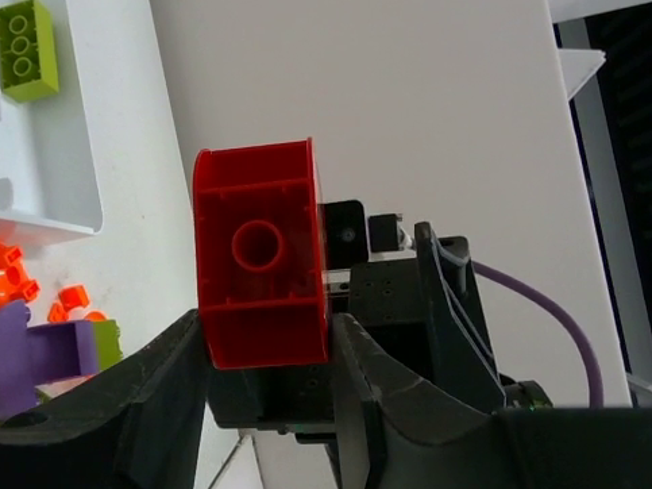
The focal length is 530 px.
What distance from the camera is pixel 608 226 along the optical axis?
4.04 metres

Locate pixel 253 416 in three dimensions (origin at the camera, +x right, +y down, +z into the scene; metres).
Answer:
(-0.030, 0.070, 0.211)

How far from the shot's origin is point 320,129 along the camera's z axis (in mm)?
769

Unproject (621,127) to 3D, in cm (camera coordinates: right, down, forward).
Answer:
(216.4, -85.3, 399.1)

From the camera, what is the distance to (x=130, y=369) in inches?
3.77

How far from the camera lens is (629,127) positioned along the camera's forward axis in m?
3.89

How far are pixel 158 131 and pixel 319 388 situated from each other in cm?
53.0

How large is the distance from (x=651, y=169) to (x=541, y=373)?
12.099ft

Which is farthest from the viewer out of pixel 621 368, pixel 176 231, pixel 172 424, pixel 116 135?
pixel 621 368

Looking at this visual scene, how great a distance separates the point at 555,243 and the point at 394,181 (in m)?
0.24

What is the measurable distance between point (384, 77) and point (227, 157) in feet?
2.17

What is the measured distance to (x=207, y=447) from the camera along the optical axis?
1.949 ft

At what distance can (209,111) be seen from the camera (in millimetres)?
782

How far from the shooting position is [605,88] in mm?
4048

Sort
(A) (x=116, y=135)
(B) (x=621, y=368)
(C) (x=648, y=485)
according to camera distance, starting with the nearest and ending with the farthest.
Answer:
1. (C) (x=648, y=485)
2. (A) (x=116, y=135)
3. (B) (x=621, y=368)

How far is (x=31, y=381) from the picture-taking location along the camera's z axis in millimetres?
268

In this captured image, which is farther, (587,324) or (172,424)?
(587,324)

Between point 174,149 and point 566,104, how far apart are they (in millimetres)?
543

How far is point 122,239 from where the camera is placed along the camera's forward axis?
0.49 metres

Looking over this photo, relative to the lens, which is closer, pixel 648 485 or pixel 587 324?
pixel 648 485

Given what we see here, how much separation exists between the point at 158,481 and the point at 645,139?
4373 millimetres

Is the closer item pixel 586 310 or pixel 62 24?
pixel 62 24

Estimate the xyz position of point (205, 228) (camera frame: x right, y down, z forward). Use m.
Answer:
(-0.032, -0.004, 0.138)
